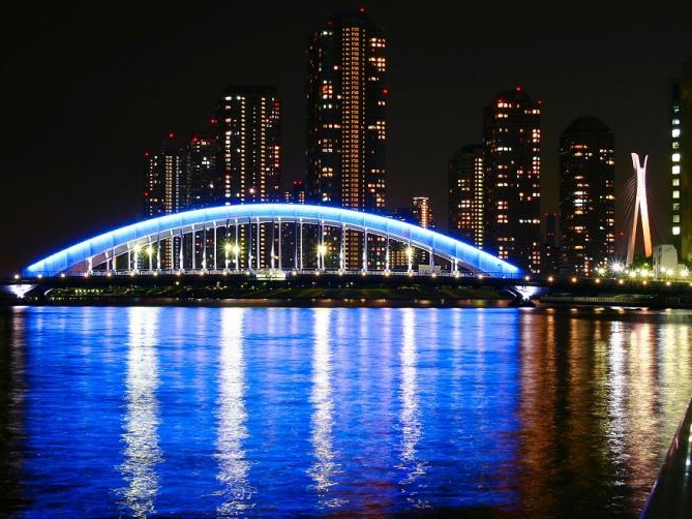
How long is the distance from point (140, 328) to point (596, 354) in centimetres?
3512

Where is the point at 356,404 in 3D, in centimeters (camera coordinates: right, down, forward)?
(25, 346, 2603)

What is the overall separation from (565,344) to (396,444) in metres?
34.6

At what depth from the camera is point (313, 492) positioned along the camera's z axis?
15.0 metres

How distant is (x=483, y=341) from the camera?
2269 inches

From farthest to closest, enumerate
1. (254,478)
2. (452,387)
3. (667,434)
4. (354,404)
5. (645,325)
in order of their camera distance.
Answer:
(645,325) > (452,387) > (354,404) > (667,434) > (254,478)

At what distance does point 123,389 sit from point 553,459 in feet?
50.0

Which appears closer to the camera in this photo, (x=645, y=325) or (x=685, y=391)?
(x=685, y=391)

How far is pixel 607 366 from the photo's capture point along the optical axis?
128 feet

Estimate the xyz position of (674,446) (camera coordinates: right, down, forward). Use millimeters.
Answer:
(3392, 1925, 11326)

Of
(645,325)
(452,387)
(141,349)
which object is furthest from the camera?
(645,325)

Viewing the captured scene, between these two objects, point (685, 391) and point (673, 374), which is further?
point (673, 374)

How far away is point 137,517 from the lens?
13.3 metres

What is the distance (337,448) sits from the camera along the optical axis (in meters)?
19.1

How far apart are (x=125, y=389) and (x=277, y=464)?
13679mm

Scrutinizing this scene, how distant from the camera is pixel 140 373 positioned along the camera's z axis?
35.4 meters

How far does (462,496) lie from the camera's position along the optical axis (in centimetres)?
1484

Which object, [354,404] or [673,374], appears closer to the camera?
[354,404]

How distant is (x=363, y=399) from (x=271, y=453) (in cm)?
903

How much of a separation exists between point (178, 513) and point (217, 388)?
54.9ft

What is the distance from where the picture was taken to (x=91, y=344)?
52.5 metres

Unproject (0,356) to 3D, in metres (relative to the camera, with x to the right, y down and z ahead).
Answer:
(-14.21, 3.98, 44.79)

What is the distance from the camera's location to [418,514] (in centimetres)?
1369
